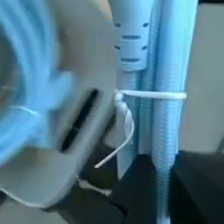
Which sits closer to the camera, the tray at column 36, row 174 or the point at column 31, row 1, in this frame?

point at column 31, row 1

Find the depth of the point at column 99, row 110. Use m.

0.276

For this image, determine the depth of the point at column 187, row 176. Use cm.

8.8

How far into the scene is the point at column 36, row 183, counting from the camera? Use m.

0.261

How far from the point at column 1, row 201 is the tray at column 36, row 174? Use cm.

8.0

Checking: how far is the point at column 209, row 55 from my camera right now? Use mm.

2012

